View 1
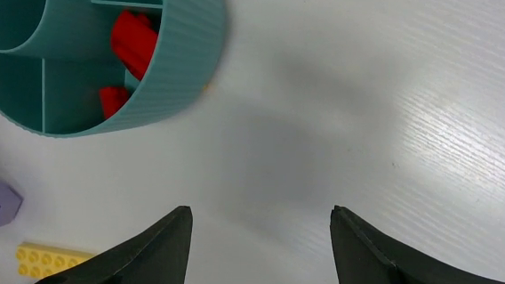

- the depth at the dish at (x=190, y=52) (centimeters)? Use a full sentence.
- The distance between the lens and the dish at (x=190, y=52) is 20 cm.
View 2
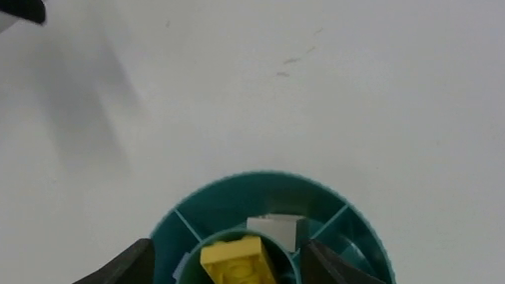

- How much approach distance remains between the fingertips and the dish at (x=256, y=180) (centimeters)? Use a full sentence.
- Along where the gripper points, the separation between its tips and the dish at (x=256, y=180) is 8 cm.
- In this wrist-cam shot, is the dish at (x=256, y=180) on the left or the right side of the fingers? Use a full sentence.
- Relative to the gripper, the dish at (x=256, y=180) is on the right.
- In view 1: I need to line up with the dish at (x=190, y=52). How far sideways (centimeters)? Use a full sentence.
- The lateral offset of the dish at (x=190, y=52) from the gripper fingertips is 4 cm to the left.
